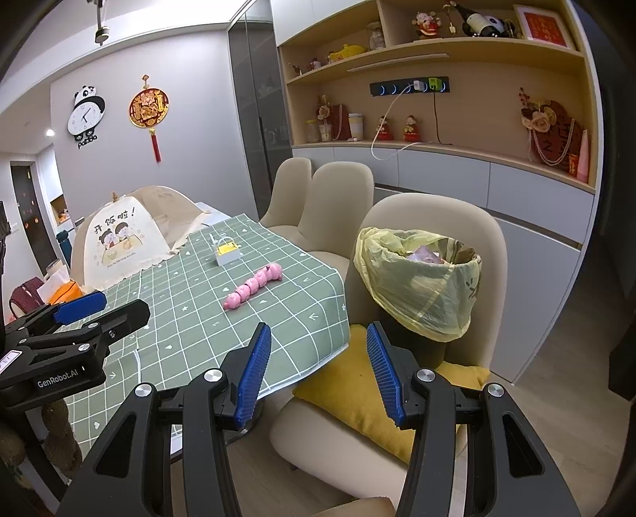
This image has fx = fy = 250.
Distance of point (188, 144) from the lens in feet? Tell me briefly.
5.9 feet from the camera.
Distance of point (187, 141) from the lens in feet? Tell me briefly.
5.8 feet from the camera.
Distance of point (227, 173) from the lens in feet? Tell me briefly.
7.0 feet from the camera.
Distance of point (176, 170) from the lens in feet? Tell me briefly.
6.0 feet from the camera.
